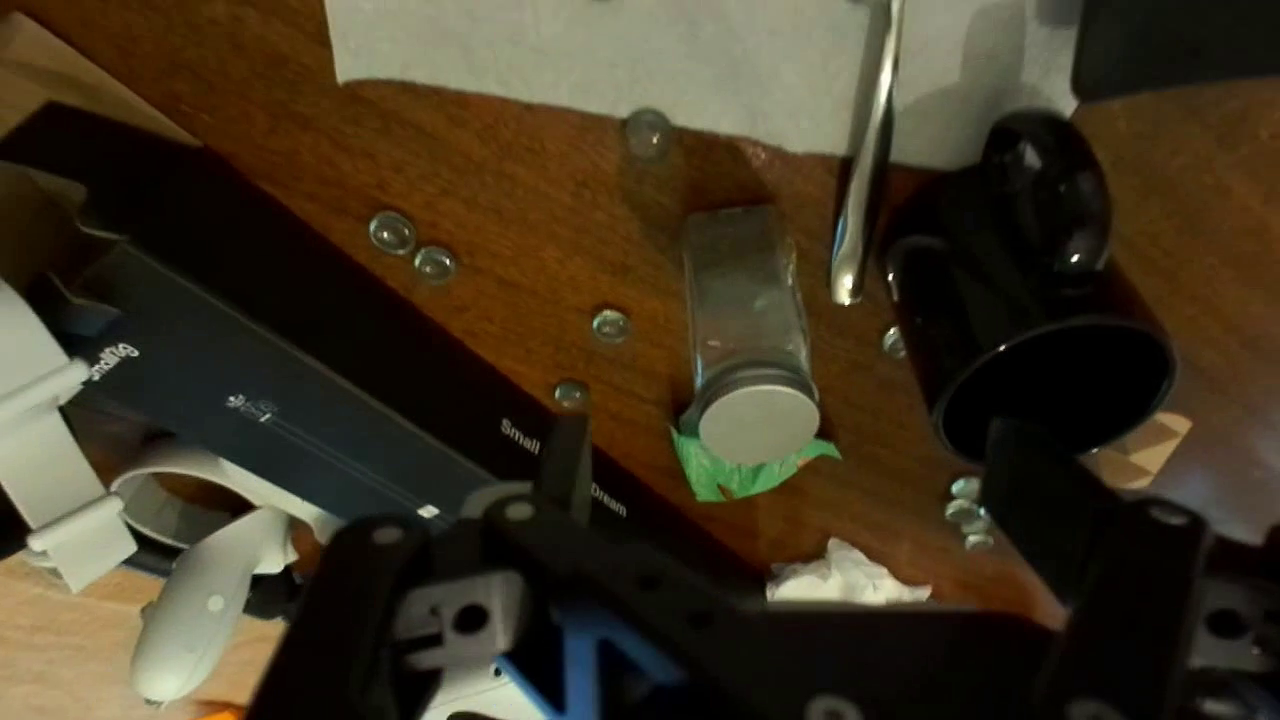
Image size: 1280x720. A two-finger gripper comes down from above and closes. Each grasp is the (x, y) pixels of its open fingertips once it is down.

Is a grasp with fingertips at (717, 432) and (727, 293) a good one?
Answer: Yes

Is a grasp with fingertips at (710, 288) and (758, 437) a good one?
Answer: Yes

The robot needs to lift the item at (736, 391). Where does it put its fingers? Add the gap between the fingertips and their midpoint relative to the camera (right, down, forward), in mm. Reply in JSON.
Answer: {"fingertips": [[652, 326], [846, 392]], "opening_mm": 81, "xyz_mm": [39, -1, 266]}

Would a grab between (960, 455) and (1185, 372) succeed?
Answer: No

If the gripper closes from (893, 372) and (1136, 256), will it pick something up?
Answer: Yes

